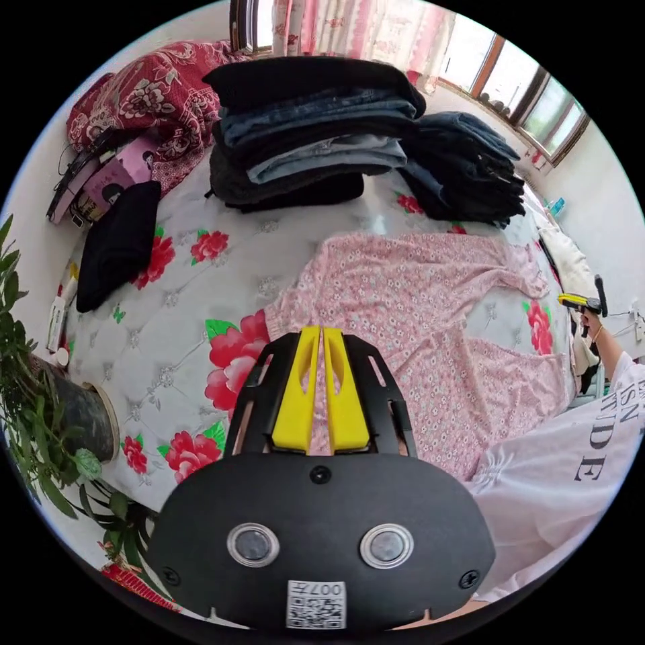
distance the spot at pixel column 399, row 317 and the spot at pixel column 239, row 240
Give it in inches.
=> Approximately 13.2in.
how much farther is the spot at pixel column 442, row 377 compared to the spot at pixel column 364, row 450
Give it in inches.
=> Approximately 9.4in.
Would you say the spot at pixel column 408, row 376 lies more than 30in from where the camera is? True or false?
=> False.
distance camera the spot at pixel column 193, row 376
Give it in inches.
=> Approximately 10.4in.
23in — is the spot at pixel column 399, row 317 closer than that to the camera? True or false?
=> True.
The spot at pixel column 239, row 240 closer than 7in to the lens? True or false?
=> False.
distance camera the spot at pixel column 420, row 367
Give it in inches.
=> Approximately 11.8in.
